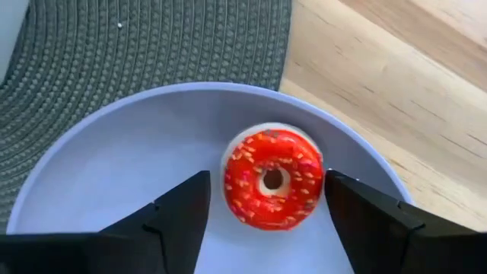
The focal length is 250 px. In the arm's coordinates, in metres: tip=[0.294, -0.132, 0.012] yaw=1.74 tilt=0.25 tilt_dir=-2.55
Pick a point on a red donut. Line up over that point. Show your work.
Red donut: pixel (273, 177)
Where the gripper would land: (269, 180)
Gap right in the picture: about 0.001 m
Gap up in the picture: about 0.003 m
Picture right, in the arm's axes = (cos(yaw), sin(yaw)) = (cos(1.74), sin(1.74)) = (-0.168, 0.986)
Picture up, in the arm's axes = (-sin(yaw), cos(yaw)) = (-0.986, -0.168)
Move = gap right * picture right + gap up * picture up = 0.001 * (-0.168, 0.986) + 0.003 * (-0.986, -0.168) = (-0.003, 0.000) m
New position = tip + move = (0.294, -0.132) + (-0.003, 0.000) = (0.291, -0.132) m
Distance to move = sqrt((-0.003)^2 + 0.000^2) = 0.003 m
Lined up before moving (within 0.02 m)? 0.003 < 0.02, so yes
